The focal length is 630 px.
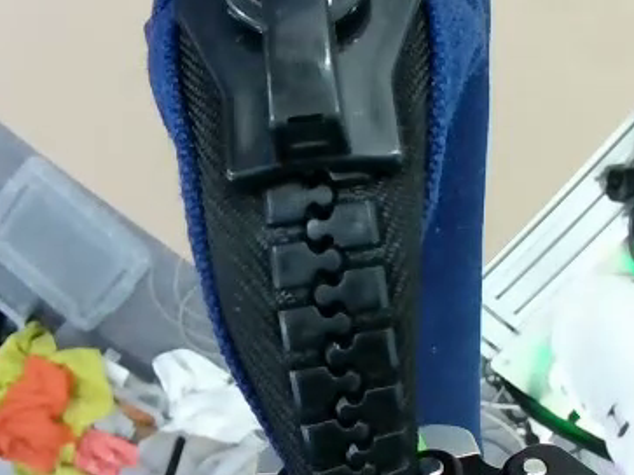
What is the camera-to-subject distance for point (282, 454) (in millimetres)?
86

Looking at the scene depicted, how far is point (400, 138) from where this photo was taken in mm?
73

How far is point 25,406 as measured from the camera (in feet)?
4.678

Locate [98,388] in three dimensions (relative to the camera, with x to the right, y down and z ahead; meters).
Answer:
(-0.547, 0.380, 1.500)

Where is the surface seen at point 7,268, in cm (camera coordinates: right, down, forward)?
(-81.2, 8.4, 153.4)

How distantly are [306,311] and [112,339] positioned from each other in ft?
5.431

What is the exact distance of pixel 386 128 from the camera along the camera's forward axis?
73 millimetres

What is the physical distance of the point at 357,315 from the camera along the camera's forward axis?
0.075m

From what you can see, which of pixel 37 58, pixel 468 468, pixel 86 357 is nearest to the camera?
pixel 468 468

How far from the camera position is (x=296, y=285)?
0.074 meters

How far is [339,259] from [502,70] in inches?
15.52

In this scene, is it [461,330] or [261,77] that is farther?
[461,330]

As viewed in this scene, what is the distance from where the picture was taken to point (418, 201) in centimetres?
7.9

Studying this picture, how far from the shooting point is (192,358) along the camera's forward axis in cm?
162.0

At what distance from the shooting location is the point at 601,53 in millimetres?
417

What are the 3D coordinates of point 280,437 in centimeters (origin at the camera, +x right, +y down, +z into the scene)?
(-0.5, 2.7, 8.4)

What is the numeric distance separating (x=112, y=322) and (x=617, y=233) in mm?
1315

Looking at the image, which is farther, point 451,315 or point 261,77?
point 451,315

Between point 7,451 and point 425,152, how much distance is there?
1.684 metres

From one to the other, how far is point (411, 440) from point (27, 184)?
60.83 inches

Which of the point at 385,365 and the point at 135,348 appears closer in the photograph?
the point at 385,365

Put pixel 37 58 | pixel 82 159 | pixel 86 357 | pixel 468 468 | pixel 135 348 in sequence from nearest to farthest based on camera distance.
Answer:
pixel 468 468
pixel 37 58
pixel 82 159
pixel 86 357
pixel 135 348

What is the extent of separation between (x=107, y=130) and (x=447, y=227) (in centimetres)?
38.2
